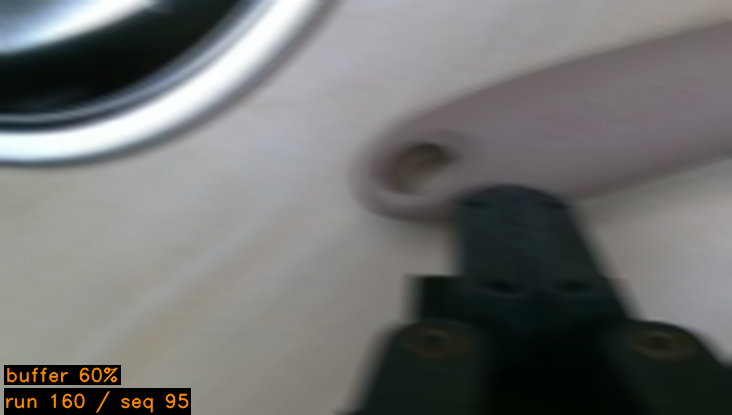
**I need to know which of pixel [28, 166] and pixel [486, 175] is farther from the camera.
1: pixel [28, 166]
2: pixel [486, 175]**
1

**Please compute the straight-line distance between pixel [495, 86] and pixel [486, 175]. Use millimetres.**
14 millimeters.

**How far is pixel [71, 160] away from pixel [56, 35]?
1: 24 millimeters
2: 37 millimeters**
1

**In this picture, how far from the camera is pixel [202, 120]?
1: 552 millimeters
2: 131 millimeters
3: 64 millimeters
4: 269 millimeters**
2

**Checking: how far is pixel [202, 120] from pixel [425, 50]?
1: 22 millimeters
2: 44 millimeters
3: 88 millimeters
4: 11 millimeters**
2

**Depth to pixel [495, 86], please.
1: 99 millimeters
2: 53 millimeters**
1

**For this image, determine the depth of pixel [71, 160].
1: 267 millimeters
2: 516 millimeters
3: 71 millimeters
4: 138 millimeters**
4

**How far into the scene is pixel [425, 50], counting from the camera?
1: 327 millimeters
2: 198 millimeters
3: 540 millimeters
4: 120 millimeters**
4

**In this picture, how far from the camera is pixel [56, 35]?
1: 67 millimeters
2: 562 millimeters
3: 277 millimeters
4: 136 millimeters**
4

